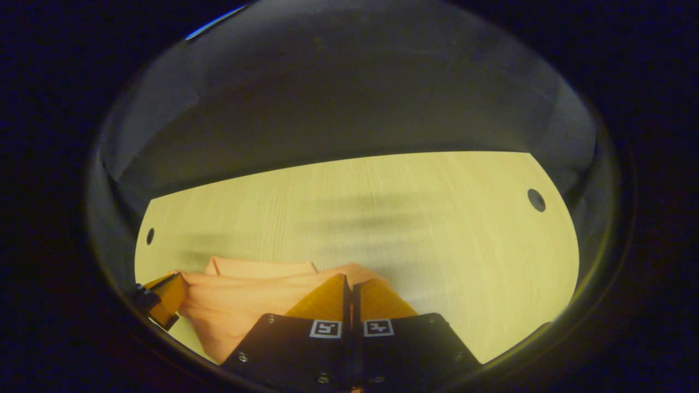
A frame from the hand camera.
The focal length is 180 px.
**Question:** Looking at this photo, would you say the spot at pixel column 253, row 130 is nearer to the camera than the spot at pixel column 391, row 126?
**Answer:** yes

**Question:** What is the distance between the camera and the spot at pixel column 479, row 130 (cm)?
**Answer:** 24.7cm, roughly.

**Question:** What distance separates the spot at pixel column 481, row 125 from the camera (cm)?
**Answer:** I'd say 23.2cm.

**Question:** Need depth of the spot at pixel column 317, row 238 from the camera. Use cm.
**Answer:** About 22.4cm.

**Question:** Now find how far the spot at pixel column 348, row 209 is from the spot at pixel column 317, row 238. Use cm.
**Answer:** I'd say 6.4cm.

